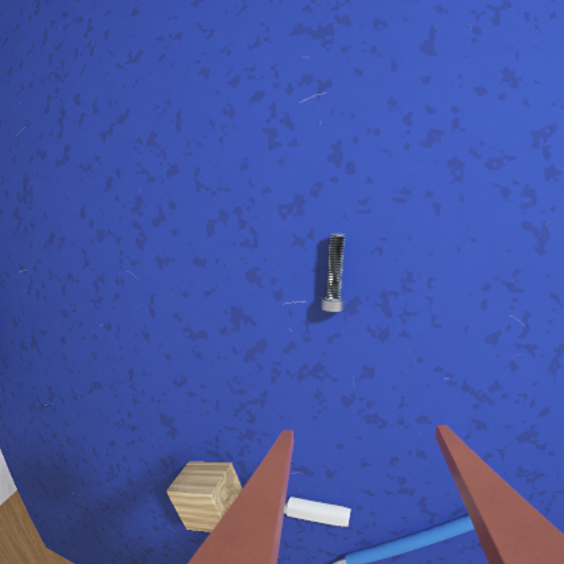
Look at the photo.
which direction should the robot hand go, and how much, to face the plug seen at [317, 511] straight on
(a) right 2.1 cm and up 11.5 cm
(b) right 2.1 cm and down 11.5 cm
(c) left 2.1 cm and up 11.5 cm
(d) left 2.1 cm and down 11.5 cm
d

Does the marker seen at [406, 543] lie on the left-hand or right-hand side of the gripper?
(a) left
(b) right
b

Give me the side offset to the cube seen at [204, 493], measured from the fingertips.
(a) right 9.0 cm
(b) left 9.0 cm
b

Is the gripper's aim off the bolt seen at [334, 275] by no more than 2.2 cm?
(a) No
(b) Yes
a

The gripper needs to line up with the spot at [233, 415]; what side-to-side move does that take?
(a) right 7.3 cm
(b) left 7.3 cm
b

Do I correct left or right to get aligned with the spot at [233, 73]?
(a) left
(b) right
a

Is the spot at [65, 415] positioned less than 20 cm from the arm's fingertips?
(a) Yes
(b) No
b

